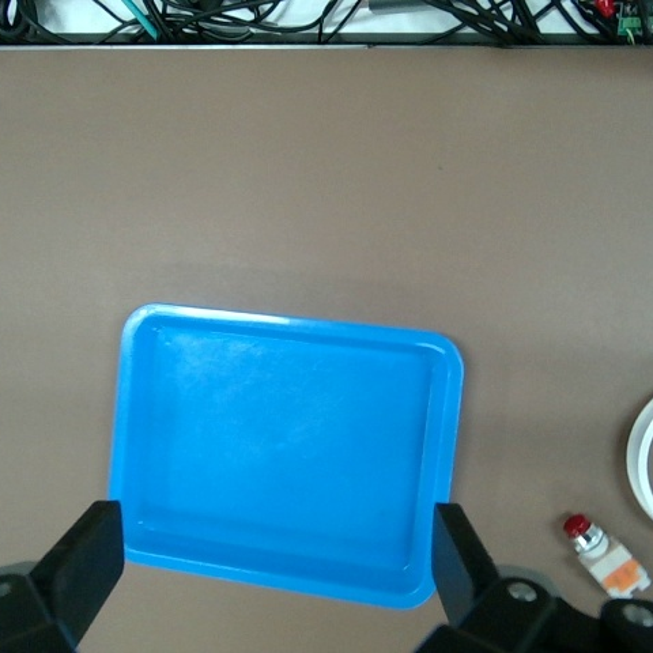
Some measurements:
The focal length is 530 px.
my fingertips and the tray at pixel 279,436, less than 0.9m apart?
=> yep
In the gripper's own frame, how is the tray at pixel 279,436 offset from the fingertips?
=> 0.022m to the left; 0.076m down; 0.368m forward
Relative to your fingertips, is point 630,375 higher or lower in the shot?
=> higher
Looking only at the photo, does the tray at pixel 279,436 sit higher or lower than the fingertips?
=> higher
